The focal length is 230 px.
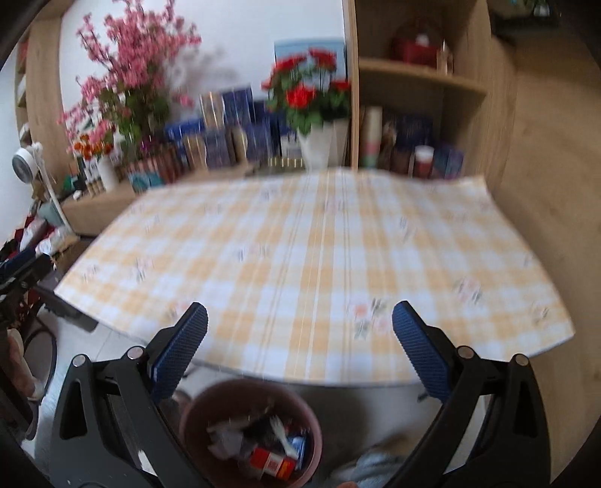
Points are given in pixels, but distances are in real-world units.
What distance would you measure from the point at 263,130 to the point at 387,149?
19.07 inches

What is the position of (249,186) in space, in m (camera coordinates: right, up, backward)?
(-0.152, 0.159, -0.660)

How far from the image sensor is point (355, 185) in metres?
0.63

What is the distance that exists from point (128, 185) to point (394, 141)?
129.0 centimetres

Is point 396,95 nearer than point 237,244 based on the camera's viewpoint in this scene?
No

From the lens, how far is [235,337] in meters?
0.29

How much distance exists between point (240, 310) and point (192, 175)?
79.5 centimetres

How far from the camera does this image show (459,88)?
0.51 m

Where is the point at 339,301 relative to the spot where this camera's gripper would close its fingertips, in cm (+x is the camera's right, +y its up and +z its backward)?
(5.6, -5.2, -19.8)

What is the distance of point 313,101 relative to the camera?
0.55 m

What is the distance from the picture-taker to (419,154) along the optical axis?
0.64 metres

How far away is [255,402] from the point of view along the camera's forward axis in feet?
1.38

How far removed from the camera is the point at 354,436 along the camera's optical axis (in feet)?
1.63

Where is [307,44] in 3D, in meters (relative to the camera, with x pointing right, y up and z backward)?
(0.027, 0.741, -0.640)

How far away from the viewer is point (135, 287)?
360 millimetres

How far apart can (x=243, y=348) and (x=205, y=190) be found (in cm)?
55.0

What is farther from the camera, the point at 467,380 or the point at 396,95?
the point at 396,95

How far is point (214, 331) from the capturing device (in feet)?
0.96

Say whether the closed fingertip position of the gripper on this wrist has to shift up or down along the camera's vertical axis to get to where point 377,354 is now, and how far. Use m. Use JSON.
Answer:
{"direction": "down", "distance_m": 0.107}

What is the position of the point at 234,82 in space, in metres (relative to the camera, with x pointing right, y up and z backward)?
(-0.297, 0.717, -0.837)

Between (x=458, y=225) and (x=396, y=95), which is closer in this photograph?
(x=458, y=225)

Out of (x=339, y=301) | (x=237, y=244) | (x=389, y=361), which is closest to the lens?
(x=389, y=361)

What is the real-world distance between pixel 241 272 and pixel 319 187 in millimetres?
351

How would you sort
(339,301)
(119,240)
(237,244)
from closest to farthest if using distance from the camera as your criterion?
(339,301) < (237,244) < (119,240)

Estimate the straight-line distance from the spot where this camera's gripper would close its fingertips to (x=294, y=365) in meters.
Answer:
0.17

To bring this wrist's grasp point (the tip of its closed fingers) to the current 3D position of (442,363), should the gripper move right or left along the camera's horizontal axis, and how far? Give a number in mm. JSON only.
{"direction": "right", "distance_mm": 48}

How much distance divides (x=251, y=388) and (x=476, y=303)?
435mm
